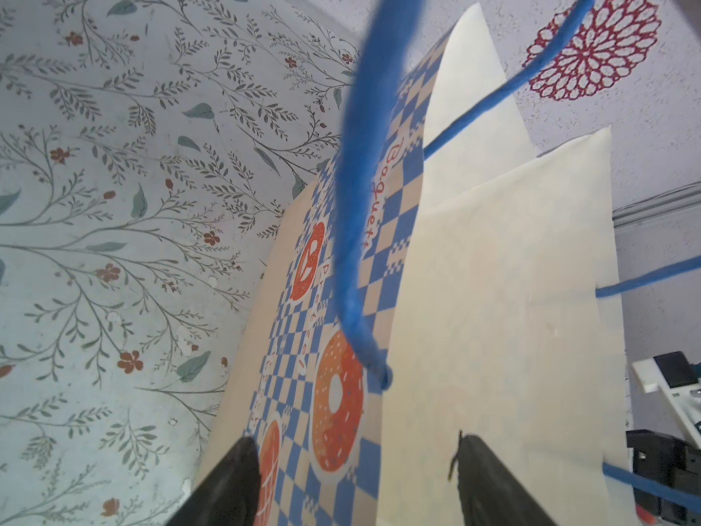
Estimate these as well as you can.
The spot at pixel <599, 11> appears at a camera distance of 442 mm.
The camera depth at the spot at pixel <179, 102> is 360 mm.
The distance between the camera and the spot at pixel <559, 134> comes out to 635 mm.
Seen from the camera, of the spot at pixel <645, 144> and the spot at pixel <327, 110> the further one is the spot at pixel <645, 144>.
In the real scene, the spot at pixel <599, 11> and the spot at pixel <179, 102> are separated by 555 mm, point to point.
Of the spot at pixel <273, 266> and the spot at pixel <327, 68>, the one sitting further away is the spot at pixel <327, 68>.
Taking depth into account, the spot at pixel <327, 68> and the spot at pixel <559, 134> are 478 mm apart.
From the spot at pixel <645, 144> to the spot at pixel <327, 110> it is 629 mm.
